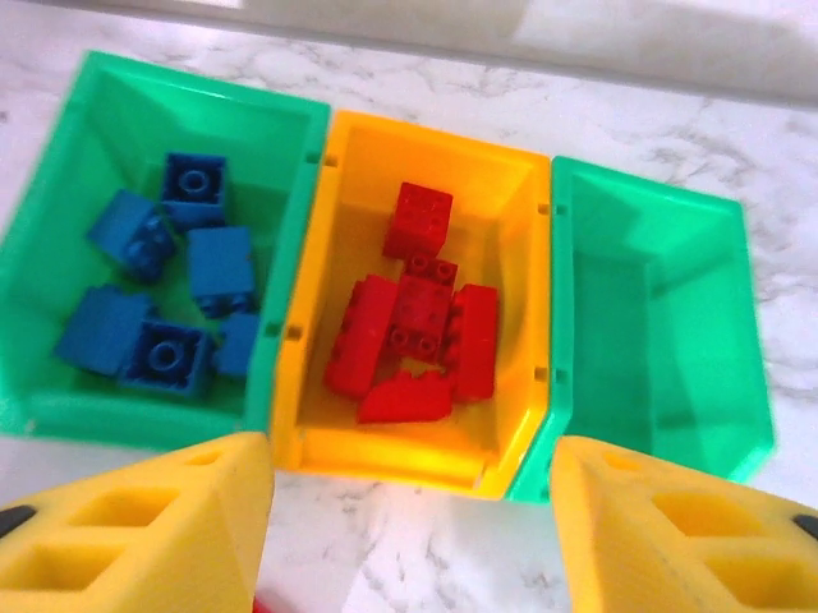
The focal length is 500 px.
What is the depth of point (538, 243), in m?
0.26
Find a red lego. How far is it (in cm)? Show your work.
Pixel: (418, 226)
Opposite edges: (412, 253), (428, 187)
Span in pixels = √((428 − 412)² + (253 − 187)²) = 68 px
True span ≈ 4.0 cm
Distance = focal length × true span / span in pixels = 500 × 4.0 / 68 = 29.4 cm
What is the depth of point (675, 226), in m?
0.31
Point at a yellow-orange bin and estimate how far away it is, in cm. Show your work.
Pixel: (469, 452)
Opposite edges: (398, 480), (448, 135)
Span in pixels = √((448 − 398)² + (480 − 135)²) = 349 px
True span ≈ 18.0 cm
Distance = focal length × true span / span in pixels = 500 × 18.0 / 349 = 25.8 cm
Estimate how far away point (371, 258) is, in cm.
31.6
